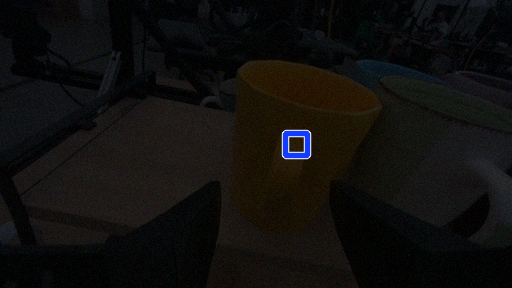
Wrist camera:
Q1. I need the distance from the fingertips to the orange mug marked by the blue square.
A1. 2.5 centimeters

